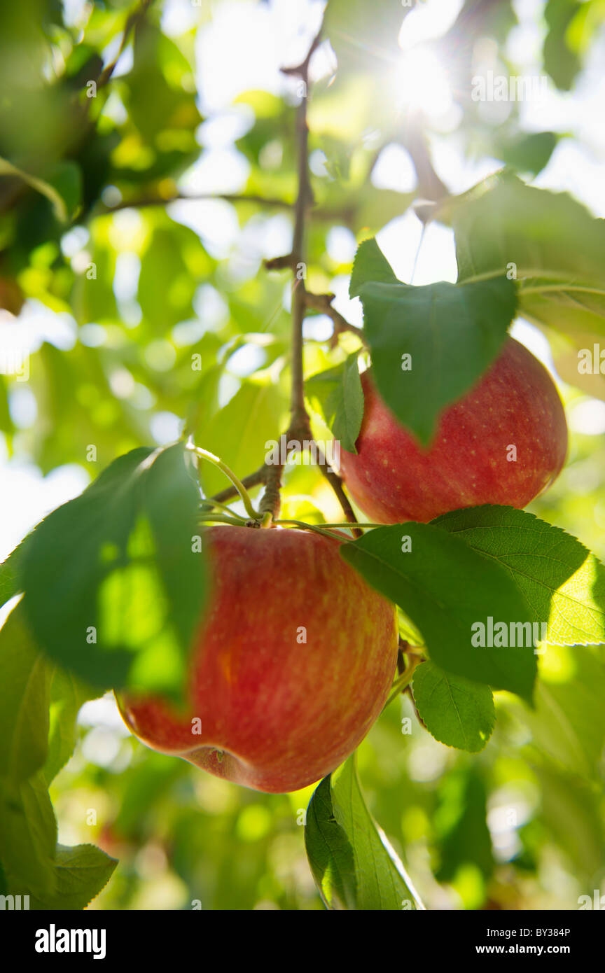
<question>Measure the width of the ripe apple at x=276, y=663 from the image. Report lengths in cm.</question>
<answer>6.8 cm</answer>
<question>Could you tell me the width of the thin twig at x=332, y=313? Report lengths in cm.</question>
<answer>0.4 cm</answer>
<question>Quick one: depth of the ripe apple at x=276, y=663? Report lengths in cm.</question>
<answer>23.6 cm</answer>
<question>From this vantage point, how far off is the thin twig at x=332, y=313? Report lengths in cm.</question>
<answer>34.7 cm</answer>
